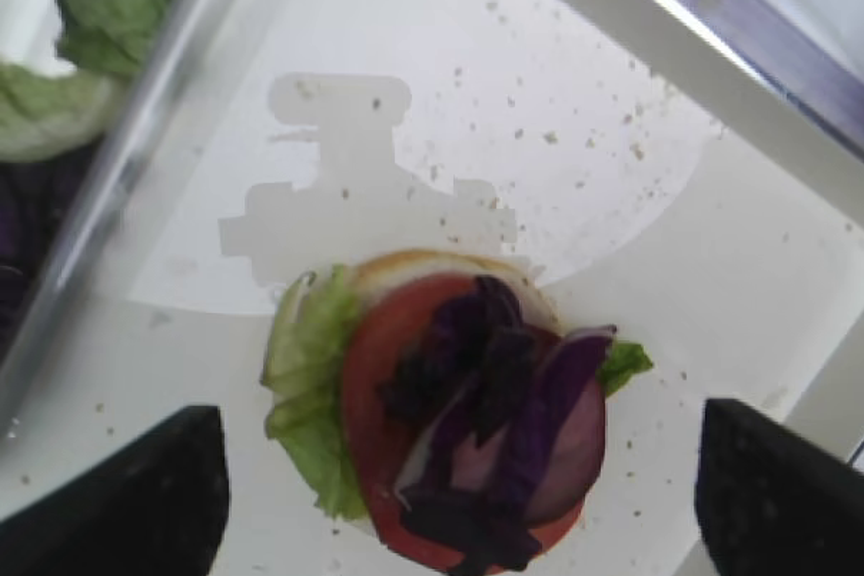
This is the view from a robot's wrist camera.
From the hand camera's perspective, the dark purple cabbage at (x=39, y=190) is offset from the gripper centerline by 1.0 in up.
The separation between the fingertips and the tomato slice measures 3.0 in.
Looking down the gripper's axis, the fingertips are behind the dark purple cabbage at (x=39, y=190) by 3.2 in.
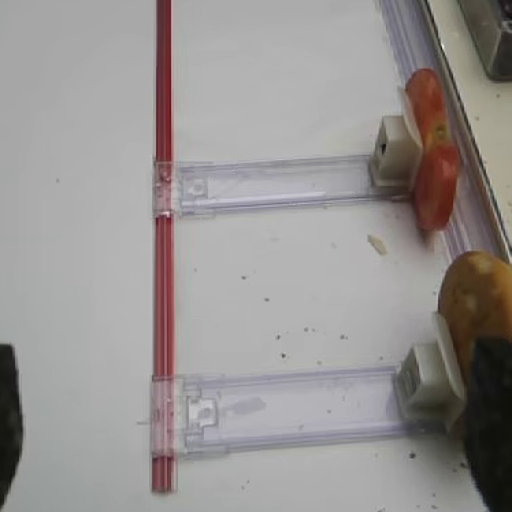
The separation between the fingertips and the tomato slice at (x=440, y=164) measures 10.1 in.
